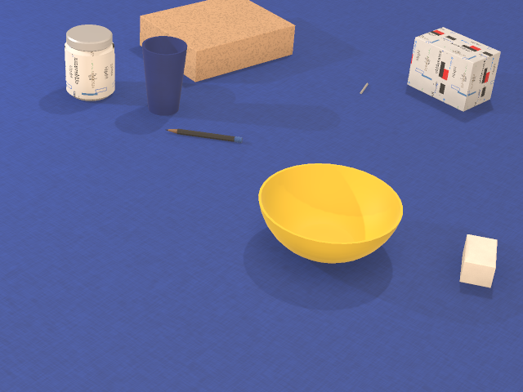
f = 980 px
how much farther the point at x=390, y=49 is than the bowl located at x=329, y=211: 0.5 meters
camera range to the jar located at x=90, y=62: 1.4 meters
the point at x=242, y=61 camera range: 1.6 meters
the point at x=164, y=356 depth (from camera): 1.0 meters
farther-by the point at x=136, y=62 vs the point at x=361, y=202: 0.4 meters
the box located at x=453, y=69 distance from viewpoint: 1.5 meters
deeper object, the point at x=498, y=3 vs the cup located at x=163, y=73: The point at x=498, y=3
